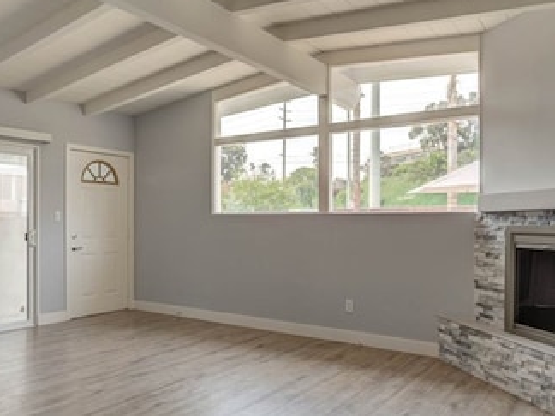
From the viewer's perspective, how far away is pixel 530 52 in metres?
4.15

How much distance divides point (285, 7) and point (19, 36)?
2177 millimetres

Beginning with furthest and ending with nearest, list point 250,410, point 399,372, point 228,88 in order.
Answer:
point 228,88, point 399,372, point 250,410

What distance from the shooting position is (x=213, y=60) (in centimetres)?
508

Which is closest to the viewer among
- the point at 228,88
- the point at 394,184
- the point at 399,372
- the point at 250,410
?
the point at 250,410

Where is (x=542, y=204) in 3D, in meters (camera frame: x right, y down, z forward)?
(1.80, -0.01, 3.74)

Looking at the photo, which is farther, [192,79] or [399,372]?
[192,79]

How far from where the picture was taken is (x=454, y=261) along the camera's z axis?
4662 millimetres

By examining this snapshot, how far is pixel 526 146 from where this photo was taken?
4146 millimetres

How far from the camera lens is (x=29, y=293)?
562cm

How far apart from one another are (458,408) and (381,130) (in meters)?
2.68

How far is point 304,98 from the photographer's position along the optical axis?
5.69 metres

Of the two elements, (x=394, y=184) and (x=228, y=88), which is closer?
(x=394, y=184)

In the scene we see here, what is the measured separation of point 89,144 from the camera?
635 centimetres

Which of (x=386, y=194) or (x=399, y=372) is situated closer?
(x=399, y=372)

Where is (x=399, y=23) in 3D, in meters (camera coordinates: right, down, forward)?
(0.92, -1.41, 4.17)

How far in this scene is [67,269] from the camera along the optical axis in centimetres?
607

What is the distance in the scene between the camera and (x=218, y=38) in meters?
3.86

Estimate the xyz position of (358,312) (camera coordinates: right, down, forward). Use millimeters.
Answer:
(786, 1038, 5146)

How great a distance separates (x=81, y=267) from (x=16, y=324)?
42.3 inches

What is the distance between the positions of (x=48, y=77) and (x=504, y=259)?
4642mm

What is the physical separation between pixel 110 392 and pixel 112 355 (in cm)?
105

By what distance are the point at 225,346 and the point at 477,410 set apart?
91.6 inches
